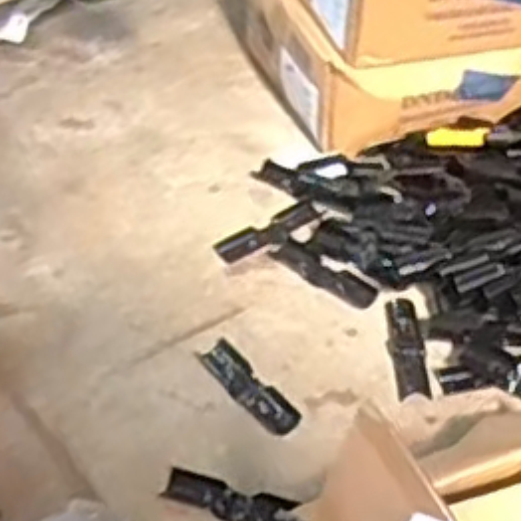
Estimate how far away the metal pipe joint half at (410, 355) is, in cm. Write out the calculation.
Endpoints: (398, 297), (412, 396)
Real size ≈ 10.0 cm
Size in the image = √((412 - 398)² + (396 - 297)²) = 100 px
Focal length ≈ 1140 px
Depth = focal length · real size / size in the image = 1140 · 10.0 / 100 = 114.0 cm
